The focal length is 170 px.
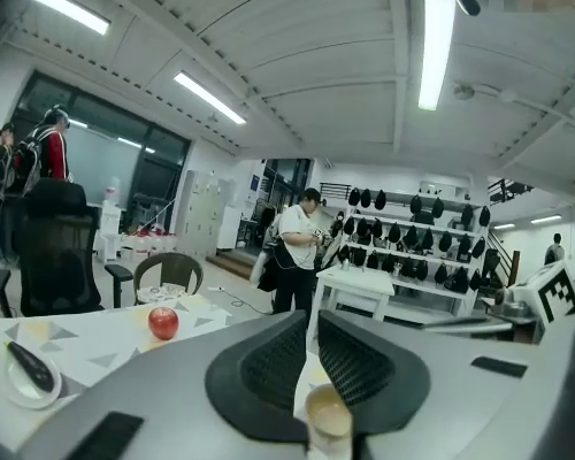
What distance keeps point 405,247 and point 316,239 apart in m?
1.39

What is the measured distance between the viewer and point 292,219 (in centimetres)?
164.7

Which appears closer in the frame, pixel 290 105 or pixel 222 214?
pixel 290 105

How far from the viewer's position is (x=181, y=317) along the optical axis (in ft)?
1.56

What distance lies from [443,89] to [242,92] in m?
2.47

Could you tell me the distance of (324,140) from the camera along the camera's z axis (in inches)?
123.84

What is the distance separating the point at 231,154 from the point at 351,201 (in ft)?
11.02

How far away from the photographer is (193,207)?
324.7 centimetres

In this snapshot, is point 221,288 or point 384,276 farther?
point 221,288

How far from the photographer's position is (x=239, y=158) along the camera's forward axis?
433.9 cm

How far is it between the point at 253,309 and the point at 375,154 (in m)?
3.21

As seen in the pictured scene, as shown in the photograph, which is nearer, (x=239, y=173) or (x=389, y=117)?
(x=389, y=117)

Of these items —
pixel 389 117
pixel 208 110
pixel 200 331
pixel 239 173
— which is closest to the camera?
pixel 200 331

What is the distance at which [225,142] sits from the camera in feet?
12.79

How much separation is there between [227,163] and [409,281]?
4.55m

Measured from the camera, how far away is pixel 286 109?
7.997 ft

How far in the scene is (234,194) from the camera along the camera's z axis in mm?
4561

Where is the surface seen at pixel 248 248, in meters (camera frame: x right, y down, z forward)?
(-1.058, 0.517, 4.746)

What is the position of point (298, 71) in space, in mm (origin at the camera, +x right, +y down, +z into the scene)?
(67, -1859, 1615)

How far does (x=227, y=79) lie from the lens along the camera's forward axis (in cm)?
171.5

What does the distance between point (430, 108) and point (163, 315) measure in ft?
7.76

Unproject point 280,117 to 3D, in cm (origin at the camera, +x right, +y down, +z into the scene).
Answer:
(-17.2, -192.0, 268.7)

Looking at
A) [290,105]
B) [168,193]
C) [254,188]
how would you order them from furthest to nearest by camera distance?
[254,188] → [168,193] → [290,105]
